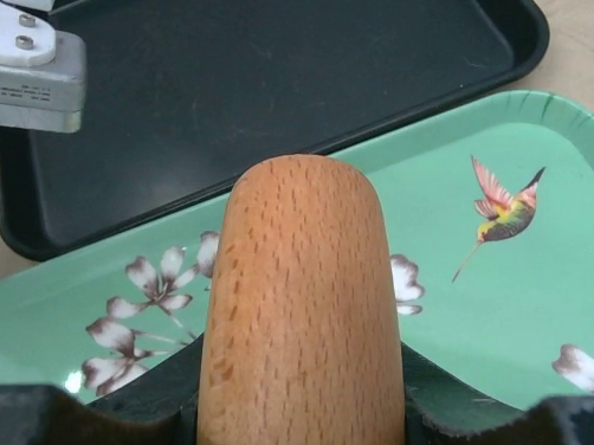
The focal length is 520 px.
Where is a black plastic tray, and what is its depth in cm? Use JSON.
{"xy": [279, 45], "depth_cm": 34.8}
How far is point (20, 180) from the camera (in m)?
0.319
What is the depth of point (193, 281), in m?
0.286
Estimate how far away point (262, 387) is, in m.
0.073
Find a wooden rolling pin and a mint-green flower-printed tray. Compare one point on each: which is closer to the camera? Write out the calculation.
Wooden rolling pin: pixel (301, 391), depth ≈ 7.3 cm
Mint-green flower-printed tray: pixel (589, 304), depth ≈ 24.9 cm
Depths: 7.3 < 24.9
Closer to the camera: wooden rolling pin
